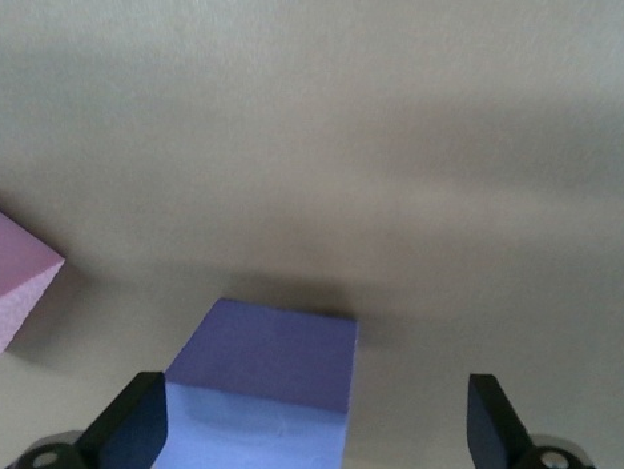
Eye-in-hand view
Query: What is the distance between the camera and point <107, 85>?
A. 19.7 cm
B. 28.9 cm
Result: A
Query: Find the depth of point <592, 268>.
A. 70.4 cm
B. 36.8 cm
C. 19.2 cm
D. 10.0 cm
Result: C
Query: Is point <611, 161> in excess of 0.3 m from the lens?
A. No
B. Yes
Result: A
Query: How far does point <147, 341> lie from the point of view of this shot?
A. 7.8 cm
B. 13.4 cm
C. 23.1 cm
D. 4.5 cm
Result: C
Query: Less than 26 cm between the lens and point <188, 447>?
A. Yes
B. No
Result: A
